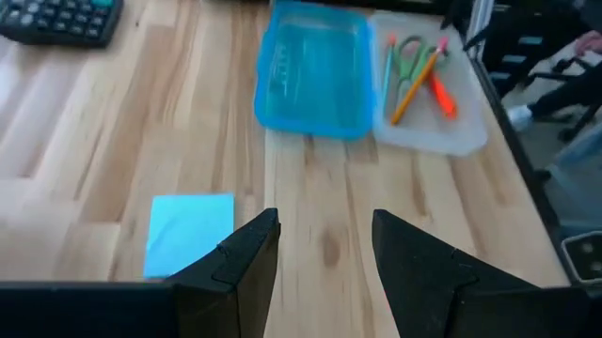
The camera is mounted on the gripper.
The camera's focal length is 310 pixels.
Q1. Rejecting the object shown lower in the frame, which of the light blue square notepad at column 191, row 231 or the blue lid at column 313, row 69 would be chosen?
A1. the blue lid

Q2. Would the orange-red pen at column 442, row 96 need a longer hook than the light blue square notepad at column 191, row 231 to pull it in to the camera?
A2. yes

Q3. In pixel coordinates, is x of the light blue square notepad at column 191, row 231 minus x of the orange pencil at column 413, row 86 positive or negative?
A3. negative

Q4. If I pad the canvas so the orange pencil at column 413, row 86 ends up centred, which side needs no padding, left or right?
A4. left

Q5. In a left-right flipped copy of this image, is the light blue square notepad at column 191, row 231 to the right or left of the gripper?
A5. right

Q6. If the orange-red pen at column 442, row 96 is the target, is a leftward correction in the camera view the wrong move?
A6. yes

